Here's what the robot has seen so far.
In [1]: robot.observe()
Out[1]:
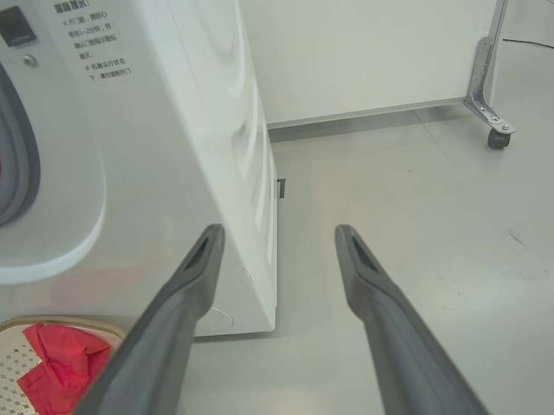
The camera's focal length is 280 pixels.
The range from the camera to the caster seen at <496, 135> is 682 millimetres.
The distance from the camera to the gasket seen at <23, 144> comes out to 225 millimetres.
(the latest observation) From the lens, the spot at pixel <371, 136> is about 853 millimetres away.
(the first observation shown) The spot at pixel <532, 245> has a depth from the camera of 483 millimetres.
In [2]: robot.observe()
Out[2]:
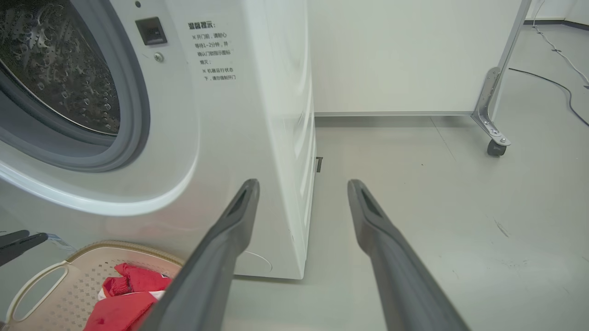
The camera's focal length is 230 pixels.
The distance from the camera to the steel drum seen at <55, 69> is 426 millimetres.
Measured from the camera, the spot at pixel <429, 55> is 654 millimetres away.
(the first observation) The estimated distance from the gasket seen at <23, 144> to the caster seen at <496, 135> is 868 millimetres.
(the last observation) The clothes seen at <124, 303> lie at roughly 329 millimetres from the camera.
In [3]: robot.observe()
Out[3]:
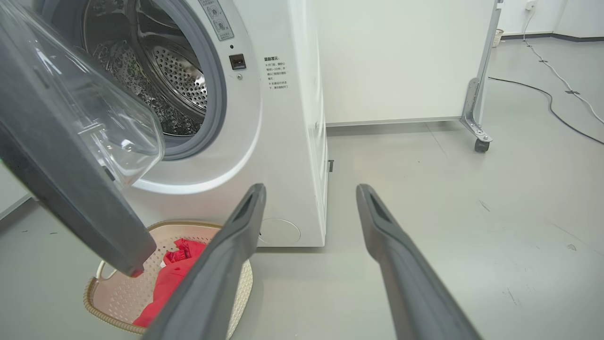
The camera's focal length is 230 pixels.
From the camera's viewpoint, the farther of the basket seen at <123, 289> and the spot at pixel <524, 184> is the spot at pixel <524, 184>.
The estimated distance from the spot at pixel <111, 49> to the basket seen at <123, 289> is 569 millimetres.
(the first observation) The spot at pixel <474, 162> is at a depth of 679 millimetres.
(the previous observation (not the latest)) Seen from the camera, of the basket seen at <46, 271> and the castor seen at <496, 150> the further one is the castor.
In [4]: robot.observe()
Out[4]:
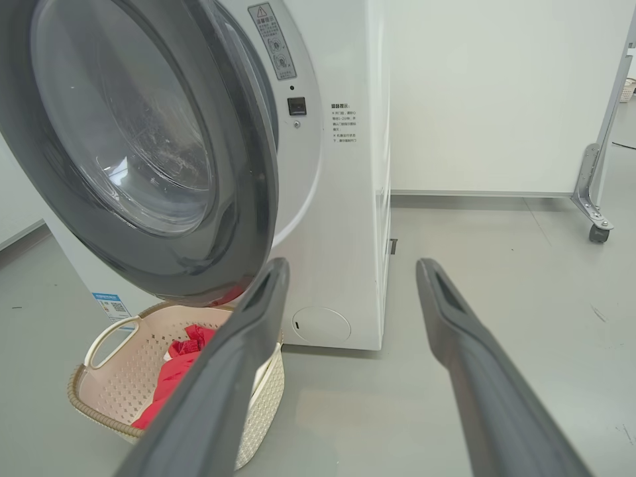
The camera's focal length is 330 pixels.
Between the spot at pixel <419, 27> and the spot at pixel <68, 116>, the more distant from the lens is the spot at pixel <419, 27>.
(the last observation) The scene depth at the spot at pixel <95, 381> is 474 millimetres.
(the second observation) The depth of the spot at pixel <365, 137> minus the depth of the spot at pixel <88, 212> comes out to 482 millimetres.
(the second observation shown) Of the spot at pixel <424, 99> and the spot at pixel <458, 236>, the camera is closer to the spot at pixel <458, 236>.
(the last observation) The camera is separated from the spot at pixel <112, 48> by 441 millimetres.
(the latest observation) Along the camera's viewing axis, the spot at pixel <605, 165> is 847 millimetres out.
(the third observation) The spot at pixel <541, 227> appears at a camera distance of 535 millimetres.
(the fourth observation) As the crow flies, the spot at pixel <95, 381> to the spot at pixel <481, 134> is 1014 millimetres.
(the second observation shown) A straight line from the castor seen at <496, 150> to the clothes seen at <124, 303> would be 963 millimetres long.
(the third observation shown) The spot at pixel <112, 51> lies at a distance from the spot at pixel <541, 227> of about 1144 millimetres.
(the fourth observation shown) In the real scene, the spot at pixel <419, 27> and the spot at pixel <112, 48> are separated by 678 millimetres, point to point.
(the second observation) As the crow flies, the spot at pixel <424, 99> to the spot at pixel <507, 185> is 357 millimetres.
